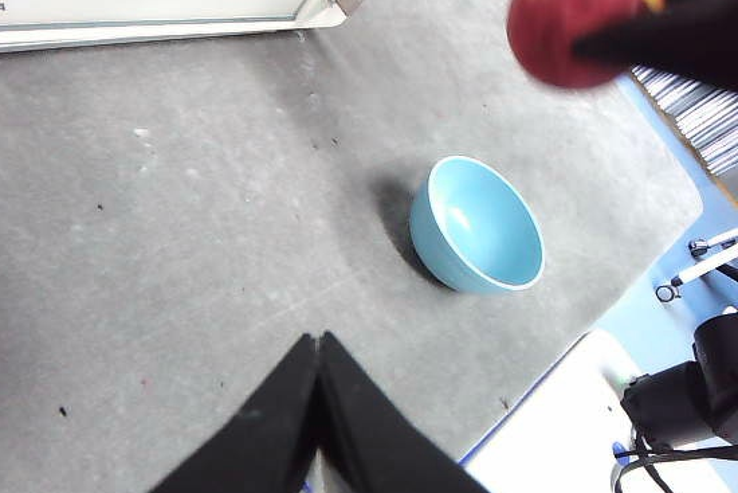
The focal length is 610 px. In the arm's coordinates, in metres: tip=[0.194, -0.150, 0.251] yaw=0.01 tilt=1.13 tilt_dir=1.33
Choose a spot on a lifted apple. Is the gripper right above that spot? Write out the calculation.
Lifted apple: pixel (577, 11)
Spot straight below the gripper: below the picture
Error right in the picture ≈ 0.114 m
Error up in the picture ≈ 0.176 m
Picture right, in the arm's axes = (cos(yaw), sin(yaw)) = (cos(0.01), sin(0.01)) = (1.000, 0.010)
Picture up, in the arm's axes = (-sin(yaw), cos(yaw)) = (-0.010, 1.000)
Move = error right * picture right + error up * picture up = 0.114 * (1.000, 0.010) + 0.176 * (-0.010, 1.000) = (0.112, 0.177) m
New position = tip + move = (0.194, -0.150) + (0.112, 0.177) = (0.306, 0.027) m
Distance to move = sqrt(0.112^2 + 0.177^2) = 0.209 m
Lined up (within 0.02 m)? 0.209 >= 0.02, so no
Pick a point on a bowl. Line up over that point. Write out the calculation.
Bowl: pixel (477, 226)
Spot straight below the gripper: below the picture
Error right in the picture ≈ 0.271 m
Error up in the picture ≈ 0.280 m
Picture right, in the arm's axes = (cos(yaw), sin(yaw)) = (cos(0.01), sin(0.01)) = (1.000, 0.010)
Picture up, in the arm's axes = (-sin(yaw), cos(yaw)) = (-0.010, 1.000)
Move = error right * picture right + error up * picture up = 0.271 * (1.000, 0.010) + 0.280 * (-0.010, 1.000) = (0.268, 0.283) m
New position = tip + move = (0.194, -0.150) + (0.268, 0.283) = (0.462, 0.133) m
Distance to move = sqrt(0.268^2 + 0.283^2) = 0.390 m
Lined up already (within 0.02 m)? 0.390 >= 0.02, so no
